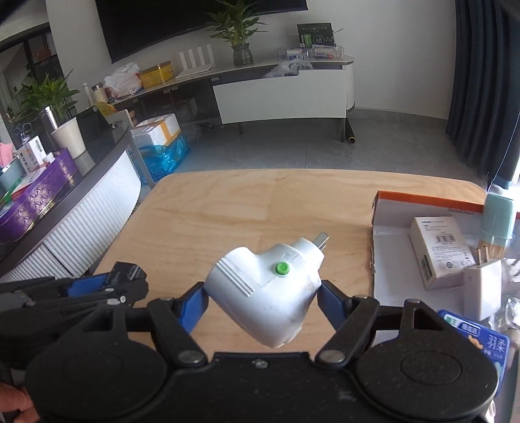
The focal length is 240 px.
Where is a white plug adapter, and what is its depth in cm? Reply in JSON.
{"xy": [266, 286], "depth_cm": 11.3}
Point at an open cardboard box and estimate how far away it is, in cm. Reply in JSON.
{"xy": [390, 221], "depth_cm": 25.0}
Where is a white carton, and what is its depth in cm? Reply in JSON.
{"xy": [439, 251], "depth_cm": 19.1}
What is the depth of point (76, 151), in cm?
50.6
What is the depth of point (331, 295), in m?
0.108
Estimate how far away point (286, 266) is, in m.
0.119
